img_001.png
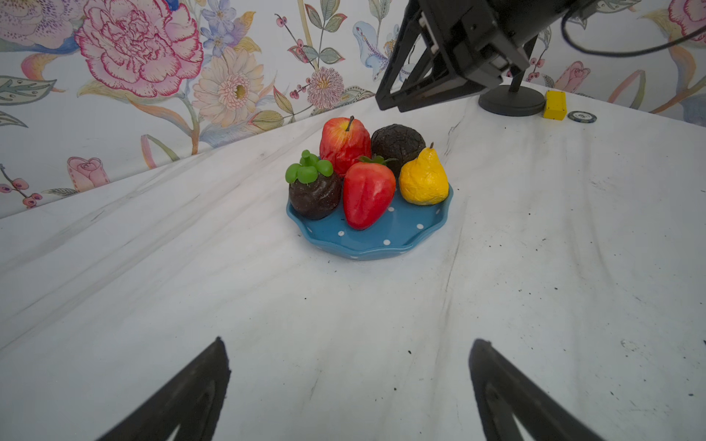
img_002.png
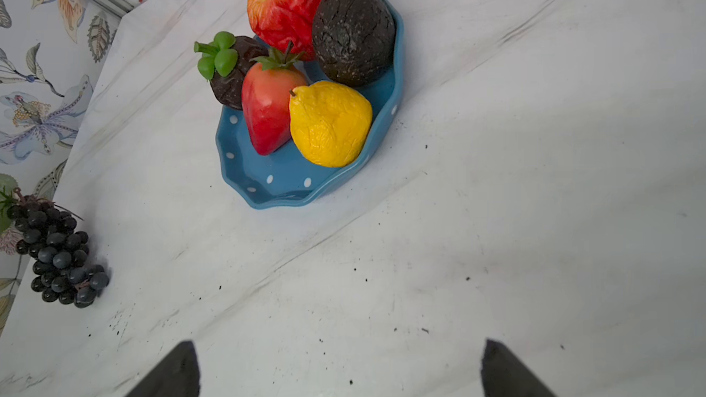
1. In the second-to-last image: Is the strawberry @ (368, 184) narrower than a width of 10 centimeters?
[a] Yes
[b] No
[a] Yes
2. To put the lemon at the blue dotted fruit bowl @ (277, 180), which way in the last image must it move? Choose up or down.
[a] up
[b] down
[b] down
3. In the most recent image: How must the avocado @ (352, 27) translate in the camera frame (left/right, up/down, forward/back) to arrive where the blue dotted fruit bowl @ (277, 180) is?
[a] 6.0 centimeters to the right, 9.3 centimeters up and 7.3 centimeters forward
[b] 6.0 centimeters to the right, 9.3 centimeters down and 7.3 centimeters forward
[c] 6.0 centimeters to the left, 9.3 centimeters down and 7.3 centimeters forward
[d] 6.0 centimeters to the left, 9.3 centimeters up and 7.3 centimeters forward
[c] 6.0 centimeters to the left, 9.3 centimeters down and 7.3 centimeters forward
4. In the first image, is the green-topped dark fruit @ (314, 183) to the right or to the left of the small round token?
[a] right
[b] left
[b] left
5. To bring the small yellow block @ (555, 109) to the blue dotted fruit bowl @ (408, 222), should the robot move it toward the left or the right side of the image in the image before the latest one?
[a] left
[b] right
[a] left
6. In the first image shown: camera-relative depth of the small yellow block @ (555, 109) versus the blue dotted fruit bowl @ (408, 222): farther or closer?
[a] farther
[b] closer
[a] farther
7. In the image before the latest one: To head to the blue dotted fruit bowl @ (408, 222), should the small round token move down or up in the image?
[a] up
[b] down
[b] down
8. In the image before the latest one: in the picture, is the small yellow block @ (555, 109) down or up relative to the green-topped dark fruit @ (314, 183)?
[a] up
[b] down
[a] up
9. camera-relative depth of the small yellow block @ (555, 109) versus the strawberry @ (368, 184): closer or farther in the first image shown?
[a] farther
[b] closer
[a] farther
